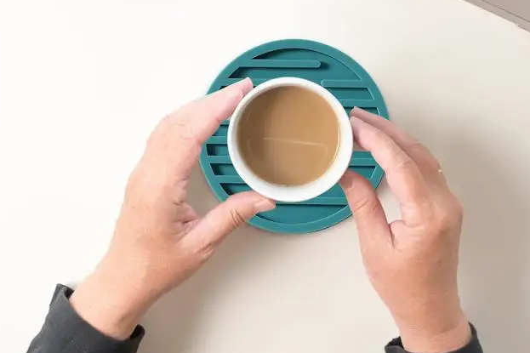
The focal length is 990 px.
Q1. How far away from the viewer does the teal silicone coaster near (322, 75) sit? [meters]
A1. 0.762 meters.

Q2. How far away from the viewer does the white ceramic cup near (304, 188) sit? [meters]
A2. 0.637 meters.

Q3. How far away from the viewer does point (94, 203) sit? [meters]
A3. 0.757 meters.

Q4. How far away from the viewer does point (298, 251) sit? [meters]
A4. 0.751 meters.

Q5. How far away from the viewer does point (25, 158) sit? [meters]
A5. 0.762 meters.

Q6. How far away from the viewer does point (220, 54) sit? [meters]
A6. 0.767 meters.

